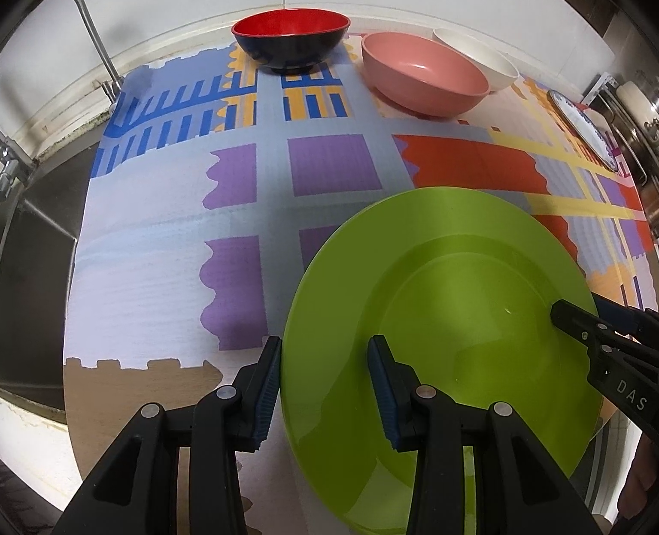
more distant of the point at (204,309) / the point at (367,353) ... point at (204,309)
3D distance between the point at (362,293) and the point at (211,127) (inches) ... 7.4
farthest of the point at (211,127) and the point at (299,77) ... point at (299,77)
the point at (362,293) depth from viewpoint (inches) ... 4.8
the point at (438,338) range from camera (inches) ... 5.3
